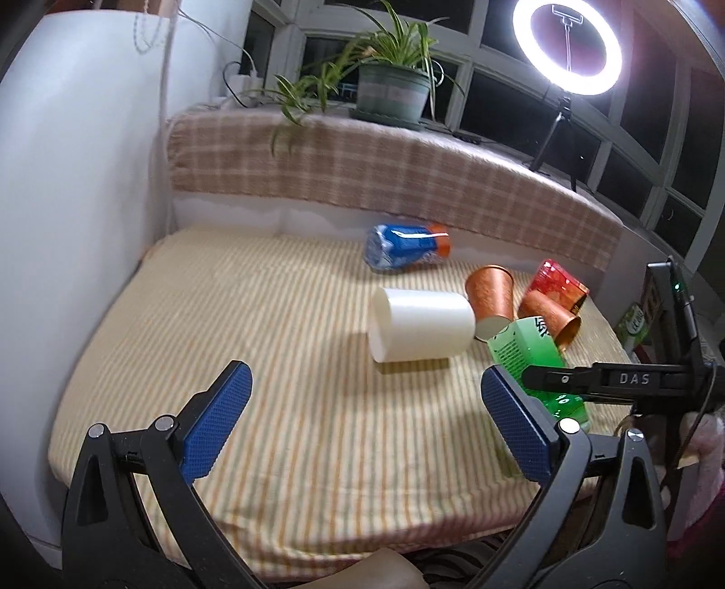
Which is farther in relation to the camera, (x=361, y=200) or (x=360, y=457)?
(x=361, y=200)

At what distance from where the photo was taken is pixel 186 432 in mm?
60

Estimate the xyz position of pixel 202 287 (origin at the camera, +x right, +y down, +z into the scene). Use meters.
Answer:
(-0.205, 0.000, 0.315)

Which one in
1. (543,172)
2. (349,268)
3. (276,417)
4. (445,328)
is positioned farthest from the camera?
(543,172)

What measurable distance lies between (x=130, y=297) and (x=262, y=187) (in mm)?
262

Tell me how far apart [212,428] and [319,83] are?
1.243 feet

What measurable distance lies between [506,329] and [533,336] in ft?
0.09

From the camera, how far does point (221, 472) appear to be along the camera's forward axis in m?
0.16

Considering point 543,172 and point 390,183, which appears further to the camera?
point 543,172

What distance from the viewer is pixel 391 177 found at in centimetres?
40.2

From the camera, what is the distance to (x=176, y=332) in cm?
25.2

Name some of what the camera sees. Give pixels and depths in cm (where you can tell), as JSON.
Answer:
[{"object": "ring light", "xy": [568, 43]}, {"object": "plaid-covered ledge", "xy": [362, 167], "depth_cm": 39.1}, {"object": "striped mat", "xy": [226, 317], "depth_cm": 28.6}, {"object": "blue cut bottle", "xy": [405, 247], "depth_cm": 38.4}, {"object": "white wall", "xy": [68, 181]}, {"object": "potted plant", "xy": [389, 91], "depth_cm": 39.6}]

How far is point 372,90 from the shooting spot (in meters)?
0.41

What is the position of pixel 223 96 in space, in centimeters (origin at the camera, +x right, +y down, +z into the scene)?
(-32.1, -43.8, 46.9)

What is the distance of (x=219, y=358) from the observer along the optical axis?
0.24 meters

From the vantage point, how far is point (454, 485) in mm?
182

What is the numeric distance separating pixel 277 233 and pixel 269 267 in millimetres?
106

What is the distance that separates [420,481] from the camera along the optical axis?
18.4 cm
